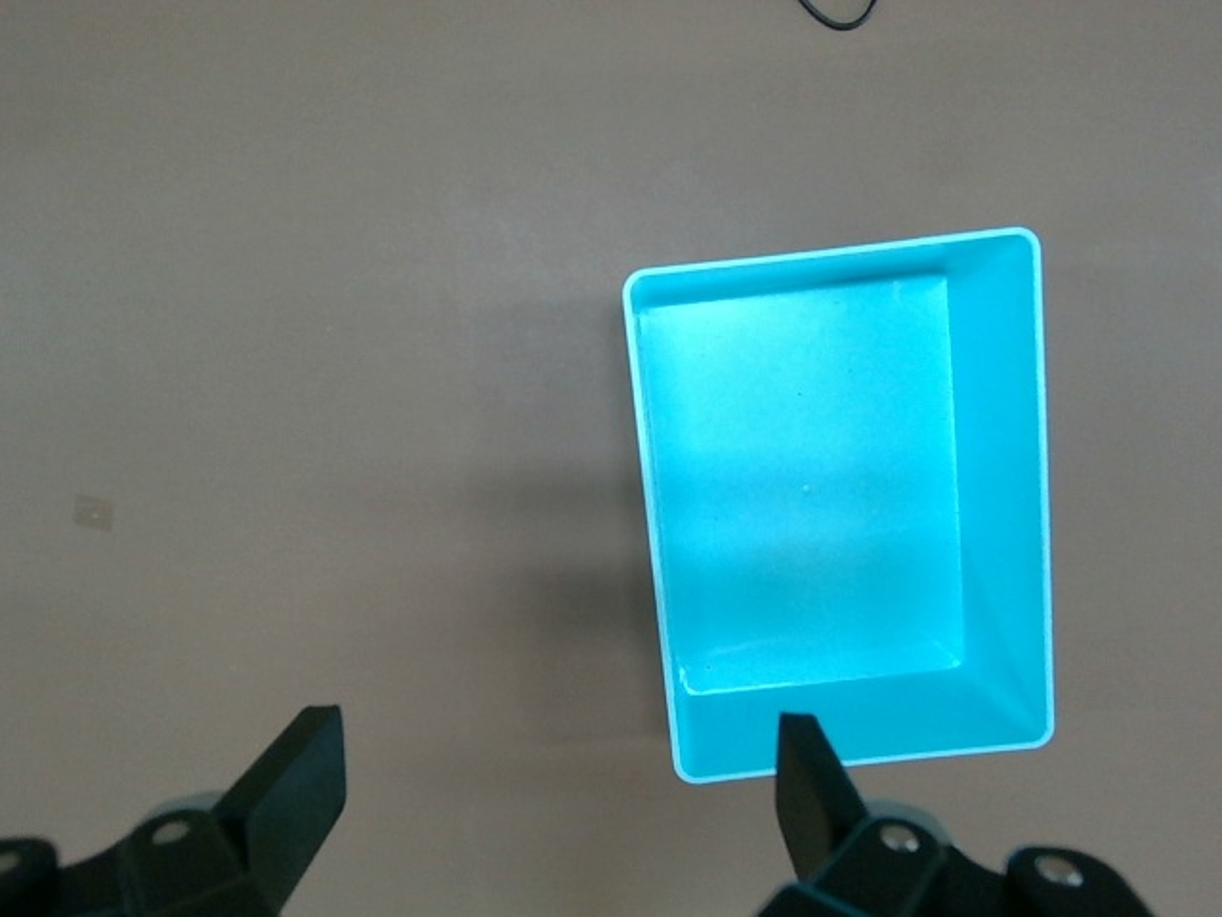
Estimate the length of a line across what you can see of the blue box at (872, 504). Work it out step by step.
Actual size ≈ 26.1 cm
Edge pixels: (649, 529), (1048, 485)
Size in pixels = sqrt((1048 - 649)^2 + (529 - 485)^2) = 401 px
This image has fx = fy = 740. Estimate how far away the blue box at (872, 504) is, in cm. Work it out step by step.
Distance from the camera = focal length * actual size / size in pixels = 740 * 26.1 / 401 = 48.2 cm
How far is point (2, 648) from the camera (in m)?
0.564
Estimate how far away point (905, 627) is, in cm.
55.9
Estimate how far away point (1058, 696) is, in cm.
56.5
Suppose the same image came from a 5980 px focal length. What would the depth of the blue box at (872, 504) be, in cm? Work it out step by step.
Distance from the camera = focal length * actual size / size in pixels = 5980 * 26.1 / 401 = 389.2 cm
